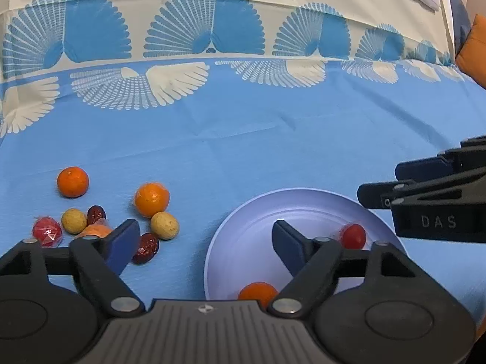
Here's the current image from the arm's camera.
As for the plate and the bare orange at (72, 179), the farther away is the bare orange.
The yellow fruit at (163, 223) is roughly 0.028 m across.
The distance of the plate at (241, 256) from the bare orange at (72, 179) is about 0.196 m.
